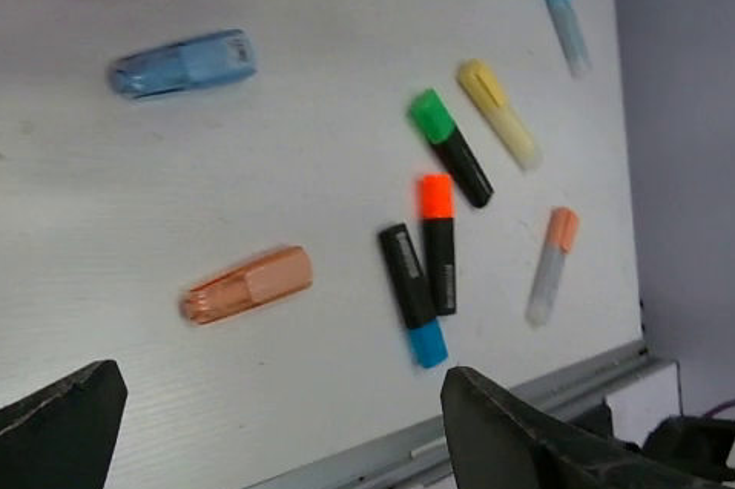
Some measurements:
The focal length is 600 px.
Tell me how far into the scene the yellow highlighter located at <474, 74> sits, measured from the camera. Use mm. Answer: approximately 476 millimetres
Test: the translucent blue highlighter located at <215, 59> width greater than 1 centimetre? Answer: yes
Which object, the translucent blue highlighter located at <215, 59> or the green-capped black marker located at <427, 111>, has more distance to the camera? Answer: the green-capped black marker
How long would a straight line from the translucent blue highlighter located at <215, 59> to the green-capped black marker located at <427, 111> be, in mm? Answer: approximately 178 millimetres
